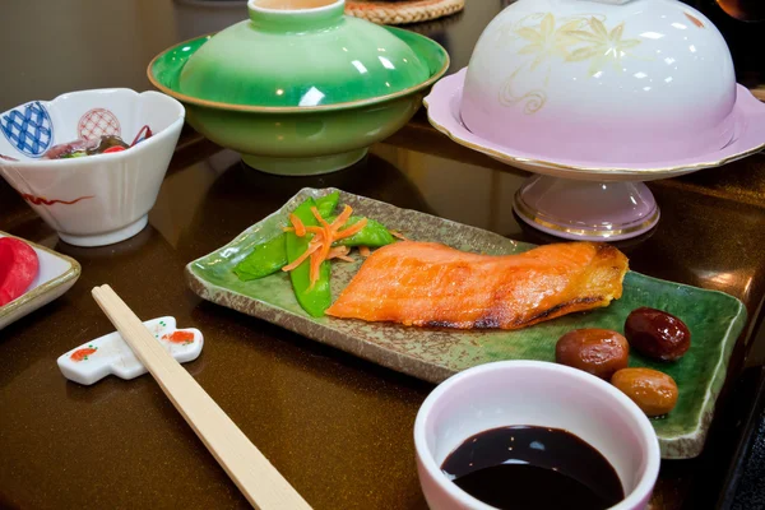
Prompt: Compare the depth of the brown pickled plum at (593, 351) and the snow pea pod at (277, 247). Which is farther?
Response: the snow pea pod

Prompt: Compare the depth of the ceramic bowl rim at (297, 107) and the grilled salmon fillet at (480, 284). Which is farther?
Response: the ceramic bowl rim

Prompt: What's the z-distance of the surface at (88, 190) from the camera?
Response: around 50.2 cm

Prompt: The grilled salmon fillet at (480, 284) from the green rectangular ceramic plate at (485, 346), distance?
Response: around 3.1 cm

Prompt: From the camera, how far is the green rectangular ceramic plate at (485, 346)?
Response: around 44.4 cm

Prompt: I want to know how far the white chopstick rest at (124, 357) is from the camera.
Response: around 44.7 cm

